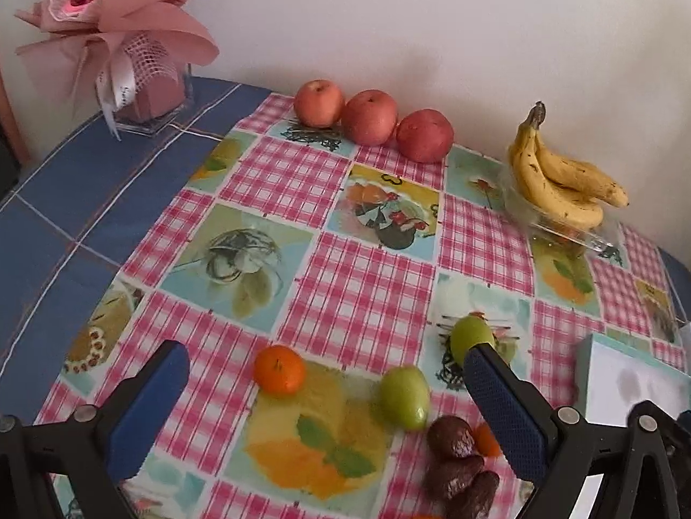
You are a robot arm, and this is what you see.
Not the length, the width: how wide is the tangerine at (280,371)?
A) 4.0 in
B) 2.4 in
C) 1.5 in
C)
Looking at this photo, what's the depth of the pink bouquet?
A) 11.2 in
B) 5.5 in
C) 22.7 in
A)
